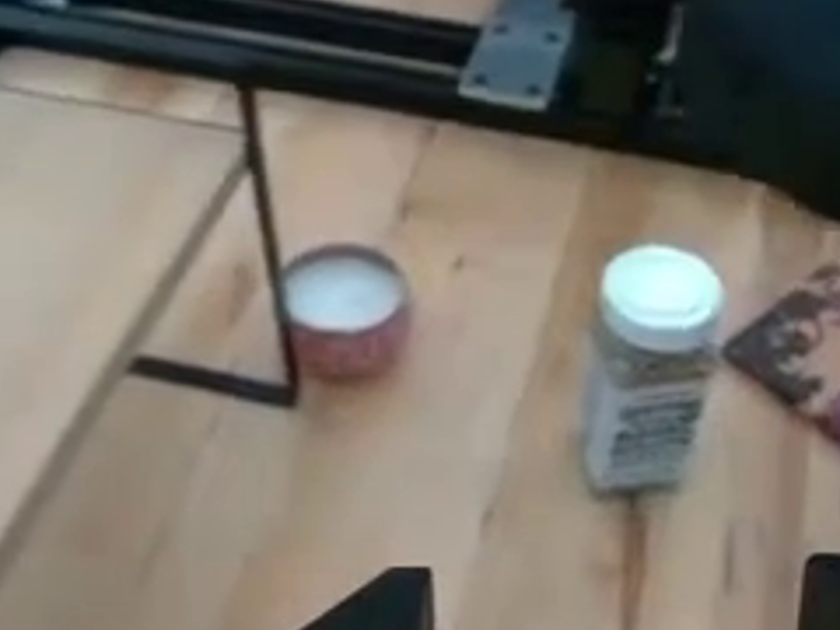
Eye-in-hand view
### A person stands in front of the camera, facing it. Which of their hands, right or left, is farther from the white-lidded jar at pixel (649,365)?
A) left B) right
B) right

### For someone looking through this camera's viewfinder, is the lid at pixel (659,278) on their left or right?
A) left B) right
B) right

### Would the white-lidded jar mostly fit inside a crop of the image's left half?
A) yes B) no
B) no

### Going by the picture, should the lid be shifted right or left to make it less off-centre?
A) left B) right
A) left

